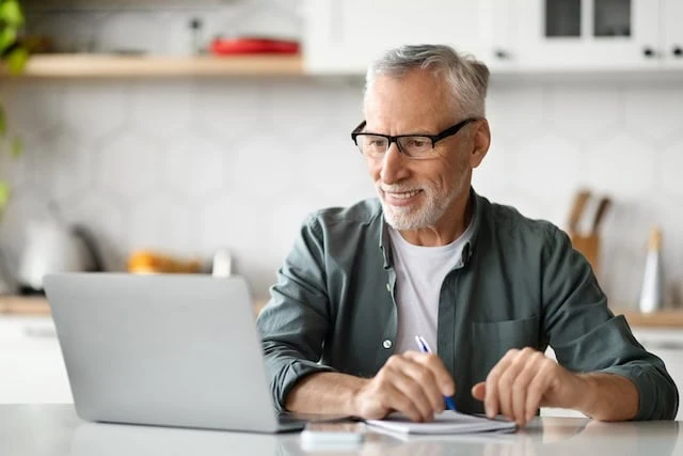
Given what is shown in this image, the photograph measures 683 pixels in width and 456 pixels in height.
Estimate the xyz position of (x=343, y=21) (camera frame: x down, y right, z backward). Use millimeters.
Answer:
(-616, 5, -3600)

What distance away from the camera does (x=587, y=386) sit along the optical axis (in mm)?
1816

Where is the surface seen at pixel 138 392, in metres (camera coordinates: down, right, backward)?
(0.23, -0.28, -1.68)

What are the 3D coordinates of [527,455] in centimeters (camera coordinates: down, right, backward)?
(28, 23, -149)

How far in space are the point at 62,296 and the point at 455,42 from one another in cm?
209

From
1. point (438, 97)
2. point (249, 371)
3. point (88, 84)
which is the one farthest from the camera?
point (88, 84)

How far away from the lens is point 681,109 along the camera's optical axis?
12.4 ft

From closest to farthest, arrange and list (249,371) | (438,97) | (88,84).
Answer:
(249,371), (438,97), (88,84)

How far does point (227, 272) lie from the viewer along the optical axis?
3.91 metres

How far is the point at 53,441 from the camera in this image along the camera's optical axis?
1.60m

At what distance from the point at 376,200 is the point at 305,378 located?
24.1 inches

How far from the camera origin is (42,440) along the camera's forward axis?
1608 millimetres

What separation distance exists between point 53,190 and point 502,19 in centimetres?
166

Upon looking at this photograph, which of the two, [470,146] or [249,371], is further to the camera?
[470,146]

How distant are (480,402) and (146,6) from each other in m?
2.29

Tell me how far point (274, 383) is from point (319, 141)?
83.8 inches

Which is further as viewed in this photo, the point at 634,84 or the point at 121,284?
the point at 634,84

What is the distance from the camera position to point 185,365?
1625 mm

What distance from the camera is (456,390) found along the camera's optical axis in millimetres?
2236

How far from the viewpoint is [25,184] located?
4152 millimetres

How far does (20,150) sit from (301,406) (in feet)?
8.30

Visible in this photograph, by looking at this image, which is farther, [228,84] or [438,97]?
[228,84]

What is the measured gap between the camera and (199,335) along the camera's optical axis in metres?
1.59
